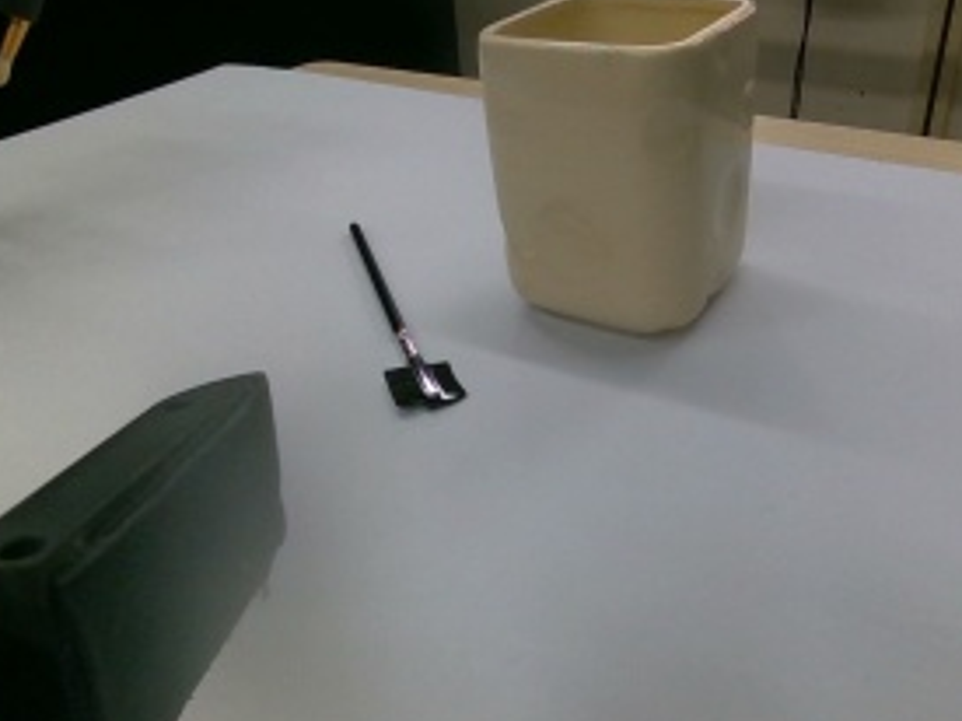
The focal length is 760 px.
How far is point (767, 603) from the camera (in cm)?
19.5
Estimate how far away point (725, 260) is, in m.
0.301
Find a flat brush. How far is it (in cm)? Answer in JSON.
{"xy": [400, 327], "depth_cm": 30.7}
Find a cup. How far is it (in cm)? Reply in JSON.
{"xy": [617, 155], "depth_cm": 24.7}
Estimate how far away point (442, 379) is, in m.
0.278
